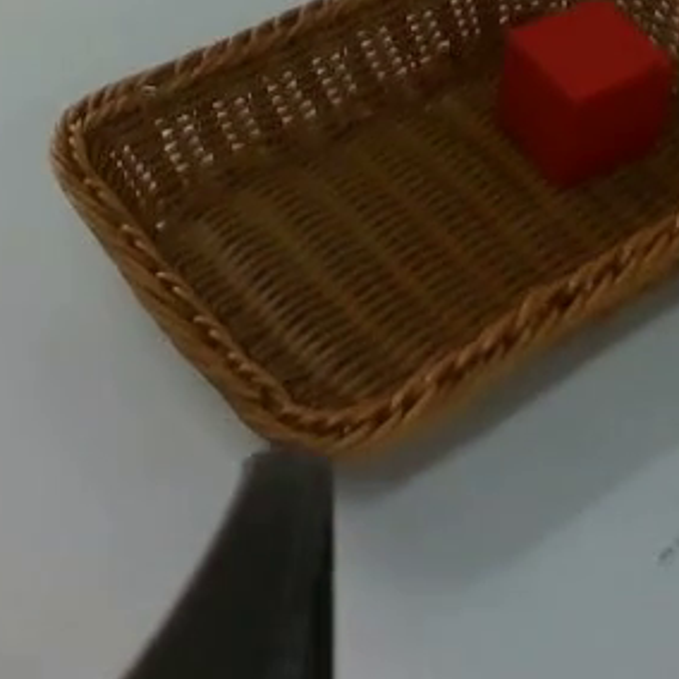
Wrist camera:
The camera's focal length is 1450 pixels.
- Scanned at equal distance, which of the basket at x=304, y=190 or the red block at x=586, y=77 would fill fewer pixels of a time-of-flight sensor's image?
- The red block.
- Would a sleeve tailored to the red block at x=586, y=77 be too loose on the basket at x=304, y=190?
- No.
